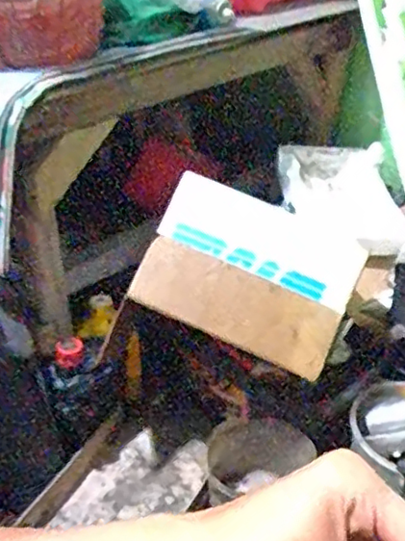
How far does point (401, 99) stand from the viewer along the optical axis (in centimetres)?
103.1

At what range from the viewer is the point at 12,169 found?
739 mm

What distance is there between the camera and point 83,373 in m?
0.898

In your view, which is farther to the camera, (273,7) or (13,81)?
(273,7)

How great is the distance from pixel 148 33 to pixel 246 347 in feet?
1.428

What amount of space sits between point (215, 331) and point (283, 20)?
525mm

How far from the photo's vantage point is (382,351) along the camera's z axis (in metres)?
0.878

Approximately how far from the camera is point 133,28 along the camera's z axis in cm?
79.0

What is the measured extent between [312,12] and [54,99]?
1.618ft

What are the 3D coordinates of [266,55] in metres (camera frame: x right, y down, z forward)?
(0.105, -0.352, 0.991)

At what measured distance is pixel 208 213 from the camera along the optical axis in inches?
32.41

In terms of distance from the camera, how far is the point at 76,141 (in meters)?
0.780

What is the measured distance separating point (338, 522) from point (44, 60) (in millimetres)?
699

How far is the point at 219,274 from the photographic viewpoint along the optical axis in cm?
75.8

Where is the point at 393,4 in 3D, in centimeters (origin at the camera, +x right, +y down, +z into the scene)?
(31.4, -43.7, 99.7)

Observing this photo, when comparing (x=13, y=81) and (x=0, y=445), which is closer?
(x=13, y=81)

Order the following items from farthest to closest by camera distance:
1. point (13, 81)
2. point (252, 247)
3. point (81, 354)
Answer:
point (81, 354)
point (252, 247)
point (13, 81)

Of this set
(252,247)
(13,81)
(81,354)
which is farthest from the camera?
(81,354)

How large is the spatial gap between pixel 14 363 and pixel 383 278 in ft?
1.947

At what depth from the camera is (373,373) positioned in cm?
88.0

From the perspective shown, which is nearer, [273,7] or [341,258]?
[341,258]

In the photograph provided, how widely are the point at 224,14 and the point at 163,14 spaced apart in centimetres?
10.2

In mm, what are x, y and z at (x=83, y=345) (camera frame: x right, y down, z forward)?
(-178, 111, 900)
